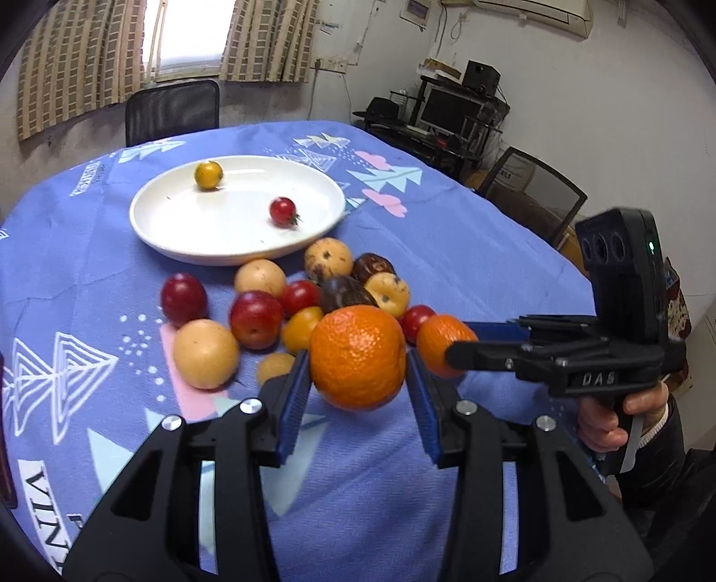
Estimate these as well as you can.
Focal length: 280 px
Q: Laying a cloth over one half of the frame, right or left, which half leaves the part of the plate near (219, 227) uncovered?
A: Right
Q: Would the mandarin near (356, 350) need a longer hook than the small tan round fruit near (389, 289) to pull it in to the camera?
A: No
